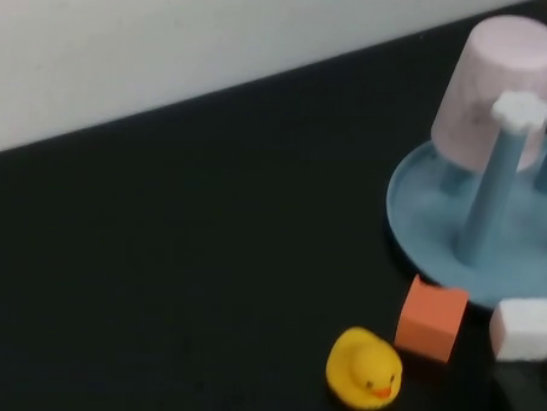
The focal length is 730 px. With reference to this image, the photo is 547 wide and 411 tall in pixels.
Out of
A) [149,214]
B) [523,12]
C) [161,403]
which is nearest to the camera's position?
[161,403]

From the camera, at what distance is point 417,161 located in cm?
63.6

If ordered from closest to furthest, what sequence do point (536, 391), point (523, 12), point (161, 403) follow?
point (536, 391)
point (161, 403)
point (523, 12)

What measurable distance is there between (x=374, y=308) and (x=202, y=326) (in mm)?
124

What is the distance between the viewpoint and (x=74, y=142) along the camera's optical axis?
0.653m

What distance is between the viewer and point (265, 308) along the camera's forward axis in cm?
52.3

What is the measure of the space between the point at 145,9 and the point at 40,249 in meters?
0.219

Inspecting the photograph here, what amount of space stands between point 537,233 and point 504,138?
0.443 ft

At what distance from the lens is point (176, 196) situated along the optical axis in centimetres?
60.7

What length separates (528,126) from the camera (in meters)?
0.454

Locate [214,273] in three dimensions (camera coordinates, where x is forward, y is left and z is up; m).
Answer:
(0.545, 0.044, -0.051)

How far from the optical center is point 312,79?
734 millimetres

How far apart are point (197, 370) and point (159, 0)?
0.316 m

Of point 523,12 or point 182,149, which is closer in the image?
point 182,149

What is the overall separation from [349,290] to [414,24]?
0.369 m

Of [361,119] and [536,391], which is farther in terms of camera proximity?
[361,119]

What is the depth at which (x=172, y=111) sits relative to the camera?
0.689 meters

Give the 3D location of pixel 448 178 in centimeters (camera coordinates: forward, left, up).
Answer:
(60.7, -14.4, 2.2)

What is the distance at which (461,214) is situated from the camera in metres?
0.594

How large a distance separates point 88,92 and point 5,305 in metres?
0.214

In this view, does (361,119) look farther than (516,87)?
Yes

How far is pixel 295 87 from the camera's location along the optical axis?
2.372ft

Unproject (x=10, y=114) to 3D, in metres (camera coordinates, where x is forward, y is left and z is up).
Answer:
(0.623, 0.222, 0.077)
